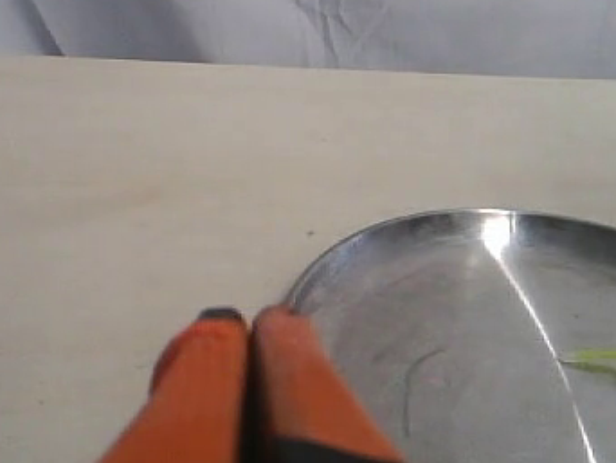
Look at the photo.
<question>What's the extra depth of the spot at pixel column 6, row 35 beyond the spot at pixel column 393, row 114? Measure in centimeters.</question>
<answer>18.5 cm.</answer>
<question>For this photo, is the plate seen at column 391, row 238 or the spot at pixel column 267, row 54 closer to the camera?</question>
<answer>The plate seen at column 391, row 238.</answer>
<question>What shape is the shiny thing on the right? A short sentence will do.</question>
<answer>It is round, with a raised rim.</answer>
<question>i need the depth for the spot at pixel column 373, row 397
Measure in centimeters.</question>
<answer>39.5 cm.</answer>
<question>The spot at pixel column 366, row 335 or the spot at pixel column 557, row 83: which one is farther away from the camera?</question>
<answer>The spot at pixel column 557, row 83.</answer>
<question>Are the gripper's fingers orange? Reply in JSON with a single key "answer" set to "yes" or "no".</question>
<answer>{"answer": "yes"}</answer>
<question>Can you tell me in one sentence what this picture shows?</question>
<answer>An orange gripper reaches over a pale tabletop beside a round metal plate with something green on it, with whitish fabric in the background.</answer>
